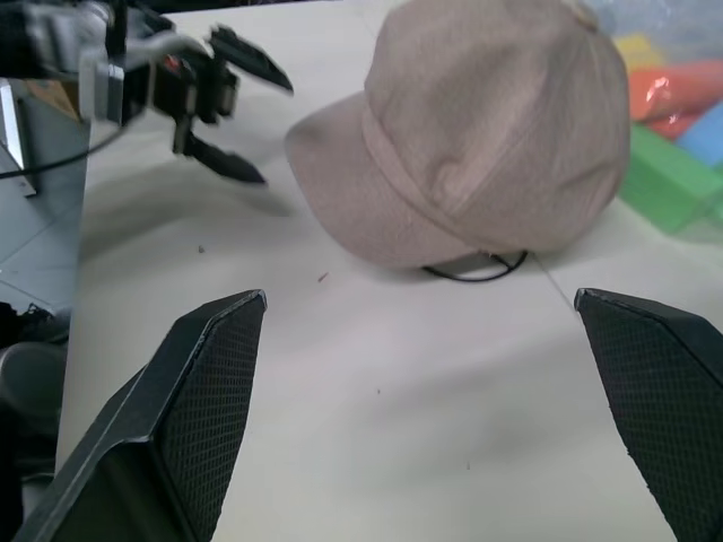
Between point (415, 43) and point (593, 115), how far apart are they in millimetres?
120

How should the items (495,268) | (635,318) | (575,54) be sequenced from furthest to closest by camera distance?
(495,268) > (575,54) > (635,318)

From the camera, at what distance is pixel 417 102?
26.6 centimetres

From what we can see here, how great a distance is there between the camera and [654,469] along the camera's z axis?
0.076m

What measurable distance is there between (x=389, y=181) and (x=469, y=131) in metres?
0.060

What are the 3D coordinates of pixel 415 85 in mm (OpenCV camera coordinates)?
(35, -110, 264)

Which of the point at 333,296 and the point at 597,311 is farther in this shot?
the point at 333,296

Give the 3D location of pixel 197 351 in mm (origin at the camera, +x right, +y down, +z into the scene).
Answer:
(-25, 13, 69)

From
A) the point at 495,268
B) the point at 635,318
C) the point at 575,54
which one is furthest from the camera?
the point at 495,268

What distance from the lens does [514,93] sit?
25.3cm

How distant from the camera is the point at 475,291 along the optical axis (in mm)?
352

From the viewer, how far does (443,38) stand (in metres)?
0.261

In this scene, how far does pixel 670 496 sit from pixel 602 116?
0.268 m

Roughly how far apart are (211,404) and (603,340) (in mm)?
78

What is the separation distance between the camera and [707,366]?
6.4 centimetres

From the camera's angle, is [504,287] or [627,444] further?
[504,287]

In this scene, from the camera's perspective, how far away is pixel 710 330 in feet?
0.232

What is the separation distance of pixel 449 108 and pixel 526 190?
68mm

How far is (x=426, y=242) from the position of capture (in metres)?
0.297

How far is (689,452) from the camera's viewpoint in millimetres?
67

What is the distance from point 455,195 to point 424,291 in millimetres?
99

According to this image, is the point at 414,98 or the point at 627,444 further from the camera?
the point at 414,98

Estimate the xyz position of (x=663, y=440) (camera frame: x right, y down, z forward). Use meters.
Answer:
(0.051, 0.028, 0.073)
